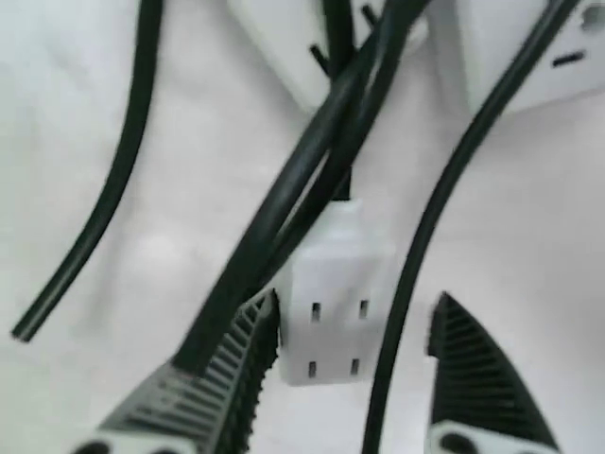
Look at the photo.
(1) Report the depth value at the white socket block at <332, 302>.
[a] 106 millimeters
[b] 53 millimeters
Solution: a
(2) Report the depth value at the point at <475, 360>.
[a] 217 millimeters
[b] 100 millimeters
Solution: b
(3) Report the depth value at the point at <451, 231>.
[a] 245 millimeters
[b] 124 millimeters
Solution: b
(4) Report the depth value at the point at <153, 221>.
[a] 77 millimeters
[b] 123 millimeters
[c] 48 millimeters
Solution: b
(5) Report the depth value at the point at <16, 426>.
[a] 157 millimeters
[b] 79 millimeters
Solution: a
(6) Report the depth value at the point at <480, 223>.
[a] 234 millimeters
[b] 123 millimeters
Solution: b
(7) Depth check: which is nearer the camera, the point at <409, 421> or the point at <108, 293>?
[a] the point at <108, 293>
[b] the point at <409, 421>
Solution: a
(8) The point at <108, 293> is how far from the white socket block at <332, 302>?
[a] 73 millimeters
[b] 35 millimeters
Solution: a
